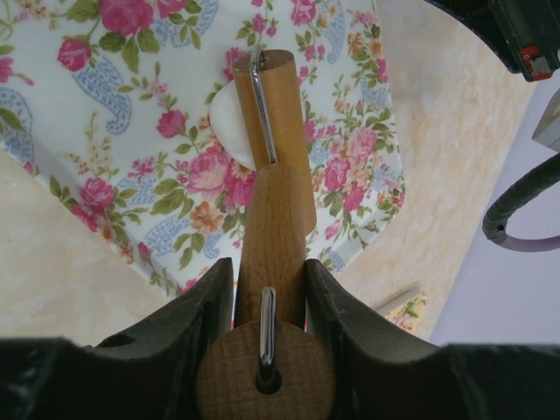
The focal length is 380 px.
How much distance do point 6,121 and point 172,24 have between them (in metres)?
0.084

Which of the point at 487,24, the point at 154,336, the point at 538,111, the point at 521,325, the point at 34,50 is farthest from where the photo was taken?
the point at 521,325

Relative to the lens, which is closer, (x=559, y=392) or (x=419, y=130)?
(x=559, y=392)

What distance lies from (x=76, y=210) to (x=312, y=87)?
0.161 meters

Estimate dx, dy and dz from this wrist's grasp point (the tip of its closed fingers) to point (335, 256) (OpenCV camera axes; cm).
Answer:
(5.6, 2.2, 20.1)

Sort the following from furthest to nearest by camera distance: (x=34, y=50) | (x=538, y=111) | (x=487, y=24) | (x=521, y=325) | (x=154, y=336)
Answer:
(x=521, y=325) → (x=538, y=111) → (x=487, y=24) → (x=34, y=50) → (x=154, y=336)

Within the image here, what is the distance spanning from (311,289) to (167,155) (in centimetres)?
12.8

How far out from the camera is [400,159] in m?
0.347

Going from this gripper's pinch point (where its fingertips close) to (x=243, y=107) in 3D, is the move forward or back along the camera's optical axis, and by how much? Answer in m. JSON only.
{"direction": "forward", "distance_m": 0.046}

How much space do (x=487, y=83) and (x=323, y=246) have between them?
0.851 ft

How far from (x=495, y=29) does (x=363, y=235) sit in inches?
8.36

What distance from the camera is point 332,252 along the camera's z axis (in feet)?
1.133

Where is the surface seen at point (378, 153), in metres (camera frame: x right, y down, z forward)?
(0.086, -0.049, 0.330)

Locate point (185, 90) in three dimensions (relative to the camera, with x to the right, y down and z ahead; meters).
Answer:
(-0.050, -0.062, 0.197)

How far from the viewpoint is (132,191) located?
20.3cm

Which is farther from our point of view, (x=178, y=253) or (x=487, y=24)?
(x=178, y=253)

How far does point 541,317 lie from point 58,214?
605mm

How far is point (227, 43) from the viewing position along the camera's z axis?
20.1 cm

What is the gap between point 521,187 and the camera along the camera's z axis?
12.7 centimetres

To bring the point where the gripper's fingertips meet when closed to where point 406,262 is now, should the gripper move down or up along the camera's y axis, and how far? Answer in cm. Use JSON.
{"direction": "down", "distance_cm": 4.4}

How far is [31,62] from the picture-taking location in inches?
6.01

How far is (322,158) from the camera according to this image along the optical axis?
0.289 meters

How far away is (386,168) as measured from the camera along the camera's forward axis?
0.347 m

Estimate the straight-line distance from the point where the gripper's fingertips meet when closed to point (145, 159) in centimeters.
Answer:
9.6

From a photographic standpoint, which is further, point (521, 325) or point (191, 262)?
point (521, 325)

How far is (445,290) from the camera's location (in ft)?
1.992

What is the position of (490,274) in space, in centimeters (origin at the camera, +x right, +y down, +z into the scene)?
(32.1, 9.8, 57.5)
